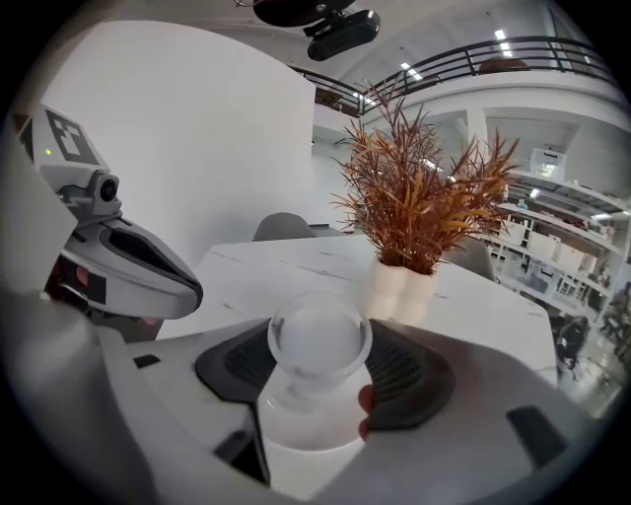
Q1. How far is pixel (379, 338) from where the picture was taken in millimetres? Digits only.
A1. 75

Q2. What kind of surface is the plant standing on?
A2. A white, marble-patterned tabletop.

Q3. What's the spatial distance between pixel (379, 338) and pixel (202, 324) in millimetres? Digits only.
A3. 225

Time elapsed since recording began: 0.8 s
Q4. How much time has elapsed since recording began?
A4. 0.8 s

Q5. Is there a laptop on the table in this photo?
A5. No, there is not.

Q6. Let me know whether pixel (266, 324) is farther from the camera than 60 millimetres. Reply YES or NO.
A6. YES.

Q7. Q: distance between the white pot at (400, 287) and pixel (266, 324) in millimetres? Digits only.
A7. 145

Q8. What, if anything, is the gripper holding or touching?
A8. The gripper appears to be holding a clear, round, bowl-like container between its dark jaws.

